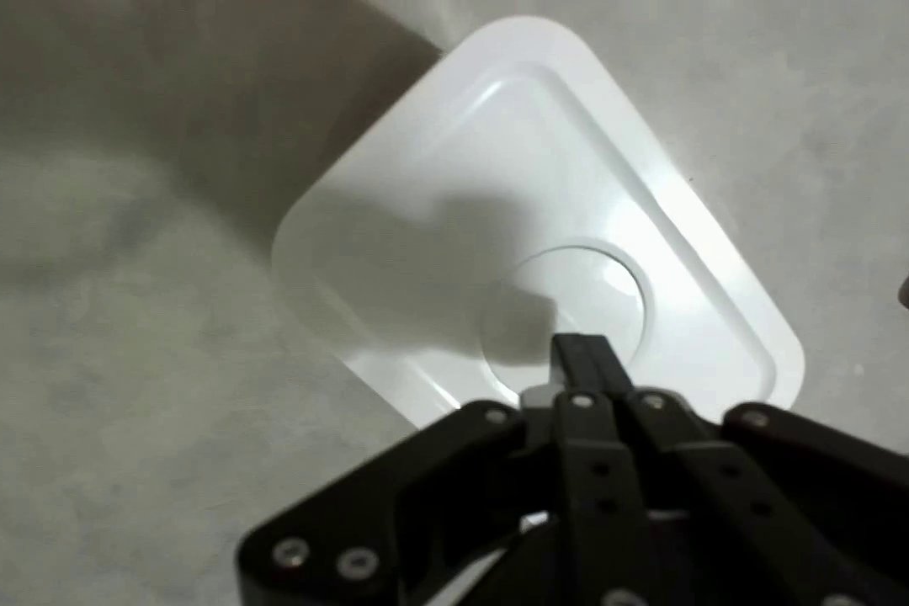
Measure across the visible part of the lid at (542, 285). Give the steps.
True size: about 10.6 cm
Opposite edges: (389, 401), (684, 180)
Size in pixels = sqrt((684 - 389)^2 + (401 - 180)^2) = 369 px
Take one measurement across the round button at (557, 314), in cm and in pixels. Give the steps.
True size: about 4.9 cm
Opposite edges: (481, 335), (640, 292)
Size in pixels = sqrt((640 - 481)^2 + (335 - 292)^2) = 165 px
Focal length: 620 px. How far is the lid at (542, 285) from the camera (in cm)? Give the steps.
Distance = focal length * true size / size in pixels = 620 * 10.6 / 369 = 17.8 cm
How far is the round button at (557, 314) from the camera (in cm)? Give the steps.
Distance = focal length * true size / size in pixels = 620 * 4.9 / 165 = 18.4 cm
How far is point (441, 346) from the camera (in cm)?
18.1
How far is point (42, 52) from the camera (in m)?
0.27
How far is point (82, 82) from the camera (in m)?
0.28
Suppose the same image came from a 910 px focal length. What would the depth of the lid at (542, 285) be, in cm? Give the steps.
Distance = focal length * true size / size in pixels = 910 * 10.6 / 369 = 26.1 cm
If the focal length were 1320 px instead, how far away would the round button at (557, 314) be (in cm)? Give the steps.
Distance = focal length * true size / size in pixels = 1320 * 4.9 / 165 = 39.2 cm
